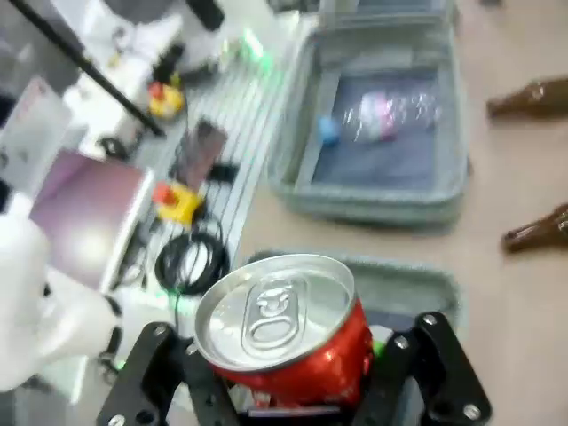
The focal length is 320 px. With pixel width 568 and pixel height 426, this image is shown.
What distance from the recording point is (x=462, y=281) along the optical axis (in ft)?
1.047

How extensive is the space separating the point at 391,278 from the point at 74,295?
440 mm

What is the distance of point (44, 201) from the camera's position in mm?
718

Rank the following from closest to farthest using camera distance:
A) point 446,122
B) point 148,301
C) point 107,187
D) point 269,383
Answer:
1. point 269,383
2. point 446,122
3. point 148,301
4. point 107,187

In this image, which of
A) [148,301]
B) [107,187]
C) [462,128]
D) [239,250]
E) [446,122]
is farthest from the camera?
[107,187]

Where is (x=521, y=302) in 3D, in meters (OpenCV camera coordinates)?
(0.263, 0.091, 0.282)

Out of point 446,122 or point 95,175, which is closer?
point 446,122

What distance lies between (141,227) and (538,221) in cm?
74.9

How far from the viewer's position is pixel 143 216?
71.5cm

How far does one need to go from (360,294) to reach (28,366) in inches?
17.60

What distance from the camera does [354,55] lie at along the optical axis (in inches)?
18.11

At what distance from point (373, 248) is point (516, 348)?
0.209 meters

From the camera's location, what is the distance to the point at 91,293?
0.440 m

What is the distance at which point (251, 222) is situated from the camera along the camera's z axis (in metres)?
0.450

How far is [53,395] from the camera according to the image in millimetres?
569

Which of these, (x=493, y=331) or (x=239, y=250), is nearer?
(x=493, y=331)

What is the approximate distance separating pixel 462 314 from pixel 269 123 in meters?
0.582

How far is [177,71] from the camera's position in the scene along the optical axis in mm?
893

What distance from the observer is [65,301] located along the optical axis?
383 millimetres

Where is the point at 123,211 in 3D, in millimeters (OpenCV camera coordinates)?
(-379, -20, 695)

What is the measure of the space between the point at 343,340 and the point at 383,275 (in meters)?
0.257

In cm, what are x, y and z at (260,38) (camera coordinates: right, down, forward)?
(-6.5, -47.9, 75.8)

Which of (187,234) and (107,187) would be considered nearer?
(187,234)
